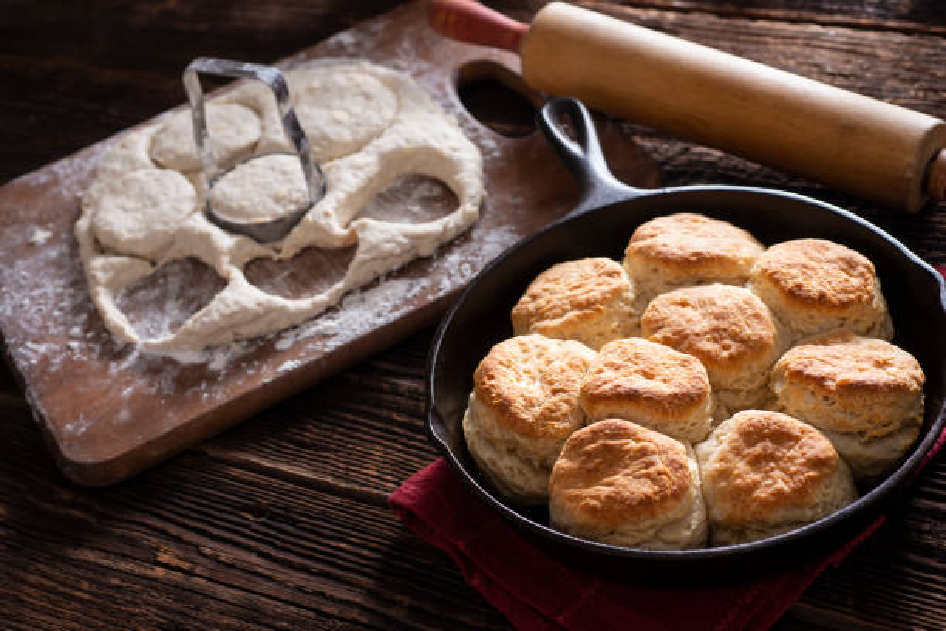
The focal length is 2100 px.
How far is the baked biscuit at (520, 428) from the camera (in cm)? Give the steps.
Edges: (542, 335), (505, 493)
Actual size ~ 7.4 cm
Size in pixels = sqrt((542 - 505)**2 + (493 - 335)**2) = 162 px
Distance from the camera = focal length * actual size / size in pixels = 2100 * 7.4 / 162 = 95.9 cm
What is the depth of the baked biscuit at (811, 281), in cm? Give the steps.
Edges: (748, 284), (880, 284)
Actual size ~ 6.1 cm
Size in pixels = 880 - 748 = 132 px
Distance from the camera = focal length * actual size / size in pixels = 2100 * 6.1 / 132 = 97.0 cm
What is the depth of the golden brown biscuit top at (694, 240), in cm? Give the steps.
Edges: (629, 239), (762, 251)
Actual size ~ 6.4 cm
Size in pixels = sqrt((762 - 629)**2 + (251 - 239)**2) = 134 px
Distance from the camera = focal length * actual size / size in pixels = 2100 * 6.4 / 134 = 100.3 cm
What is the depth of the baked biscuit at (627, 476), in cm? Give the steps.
Edges: (548, 487), (701, 487)
Actual size ~ 6.7 cm
Size in pixels = 701 - 548 = 153 px
Distance from the camera = focal length * actual size / size in pixels = 2100 * 6.7 / 153 = 92.0 cm
